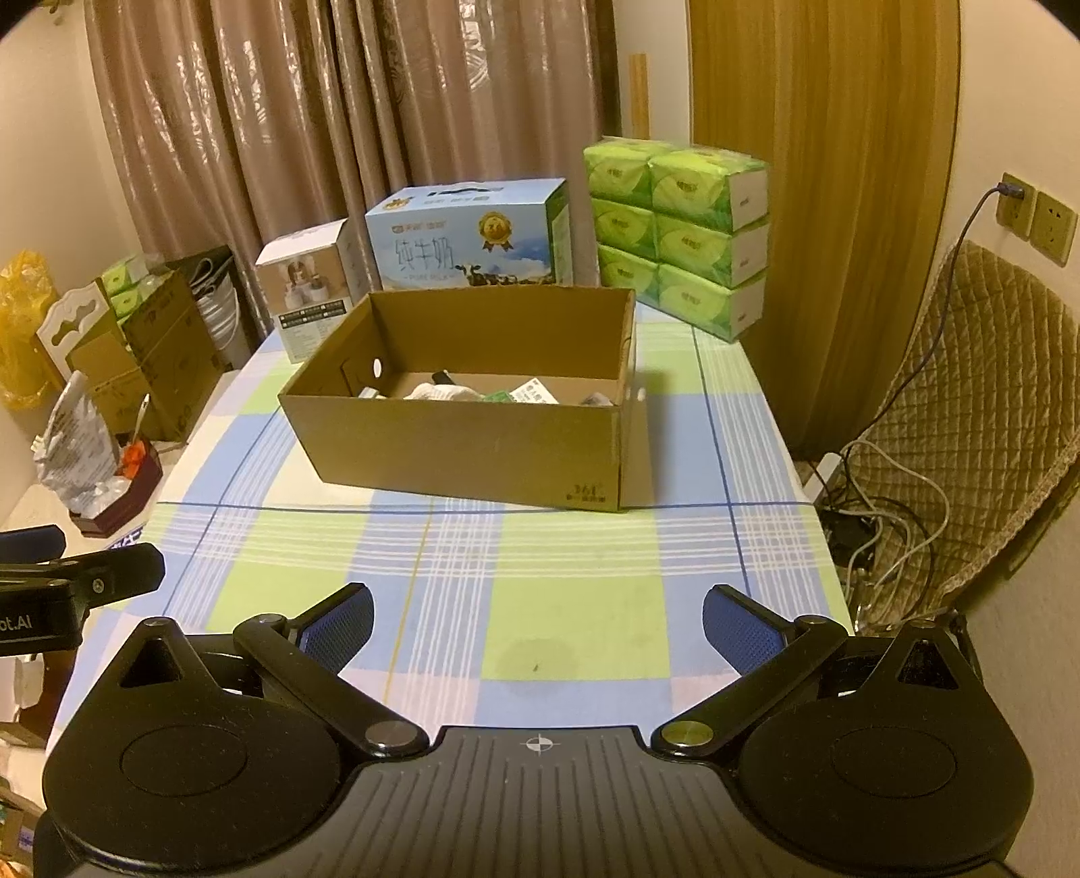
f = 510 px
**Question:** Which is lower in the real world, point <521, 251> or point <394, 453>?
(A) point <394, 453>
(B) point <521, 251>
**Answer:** (A)

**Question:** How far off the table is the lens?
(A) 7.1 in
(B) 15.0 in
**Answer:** (B)

